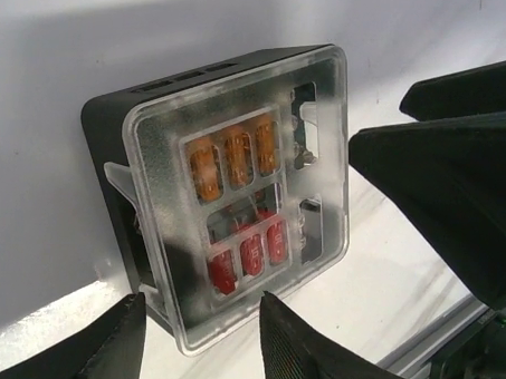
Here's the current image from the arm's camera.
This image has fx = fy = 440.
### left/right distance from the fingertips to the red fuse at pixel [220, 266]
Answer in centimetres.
Right 1.0 centimetres

